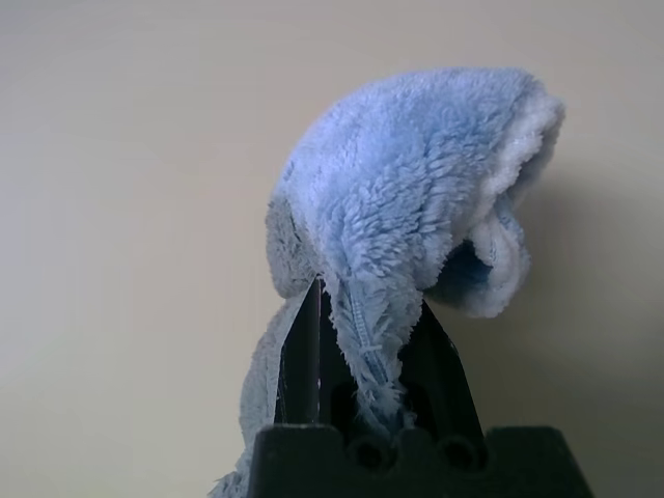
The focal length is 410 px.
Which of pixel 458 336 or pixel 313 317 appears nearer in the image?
pixel 313 317

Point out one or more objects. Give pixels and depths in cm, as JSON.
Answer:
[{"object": "rag", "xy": [414, 197], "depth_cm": 9.0}]

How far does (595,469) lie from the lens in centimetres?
14.9

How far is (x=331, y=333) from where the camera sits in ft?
0.294

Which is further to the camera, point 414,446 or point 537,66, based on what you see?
point 537,66

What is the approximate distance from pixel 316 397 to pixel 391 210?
0.042 meters

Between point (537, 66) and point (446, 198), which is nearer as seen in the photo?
point (446, 198)

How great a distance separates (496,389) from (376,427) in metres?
0.119

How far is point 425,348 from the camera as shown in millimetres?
90

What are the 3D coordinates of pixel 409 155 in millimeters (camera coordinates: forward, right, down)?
(92, 19, -21)

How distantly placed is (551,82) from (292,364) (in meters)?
0.219

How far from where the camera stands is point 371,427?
0.079m

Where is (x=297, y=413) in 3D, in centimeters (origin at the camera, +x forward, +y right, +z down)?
(7.9, -0.6, 3.2)

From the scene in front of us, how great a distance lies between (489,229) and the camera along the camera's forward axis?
0.323ft

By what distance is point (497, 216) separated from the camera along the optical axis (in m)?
0.099

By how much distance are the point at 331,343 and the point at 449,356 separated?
26 mm

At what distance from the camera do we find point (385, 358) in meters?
0.083

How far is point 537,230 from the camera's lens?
19.6 cm
